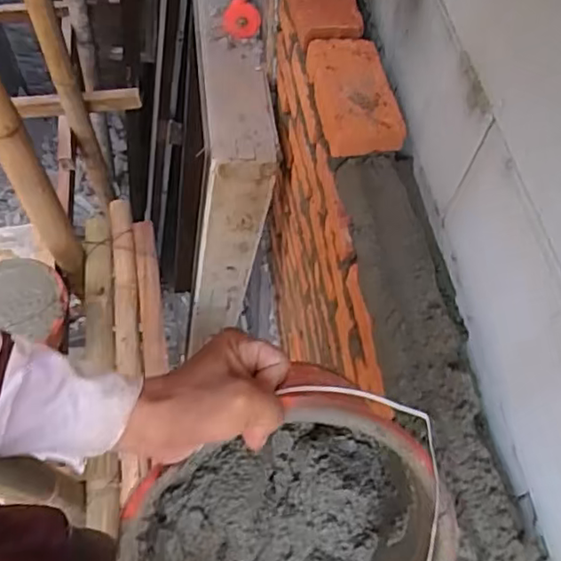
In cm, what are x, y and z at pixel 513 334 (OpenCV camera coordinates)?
(25.8, 5.8, 65.9)

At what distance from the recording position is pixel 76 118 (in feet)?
6.268

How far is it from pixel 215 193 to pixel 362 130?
1.591 ft

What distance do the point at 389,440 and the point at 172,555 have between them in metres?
0.195

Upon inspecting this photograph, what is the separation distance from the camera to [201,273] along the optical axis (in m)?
1.491

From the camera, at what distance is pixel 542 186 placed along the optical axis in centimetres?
54.2

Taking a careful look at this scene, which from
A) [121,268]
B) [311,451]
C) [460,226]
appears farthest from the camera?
[121,268]

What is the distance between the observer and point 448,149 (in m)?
0.733

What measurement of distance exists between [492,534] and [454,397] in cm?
13.7

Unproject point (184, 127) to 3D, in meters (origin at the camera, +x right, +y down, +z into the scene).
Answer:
(-0.320, -0.509, 1.911)

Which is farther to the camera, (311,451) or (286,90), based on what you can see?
(286,90)

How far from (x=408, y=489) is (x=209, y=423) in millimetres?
197

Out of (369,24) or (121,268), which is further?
(121,268)

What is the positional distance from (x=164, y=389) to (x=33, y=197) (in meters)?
1.059

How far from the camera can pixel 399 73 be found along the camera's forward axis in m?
0.918

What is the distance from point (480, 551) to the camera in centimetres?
59.9

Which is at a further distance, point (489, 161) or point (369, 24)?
point (369, 24)

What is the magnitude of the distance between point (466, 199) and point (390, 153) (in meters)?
0.184

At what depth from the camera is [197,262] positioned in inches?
57.22

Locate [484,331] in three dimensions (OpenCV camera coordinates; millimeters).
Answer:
(249, 61, 729)

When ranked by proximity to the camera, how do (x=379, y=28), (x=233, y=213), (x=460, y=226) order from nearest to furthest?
(x=460, y=226)
(x=379, y=28)
(x=233, y=213)

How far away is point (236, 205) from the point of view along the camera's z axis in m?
1.278

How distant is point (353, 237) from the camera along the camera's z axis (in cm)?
78.3
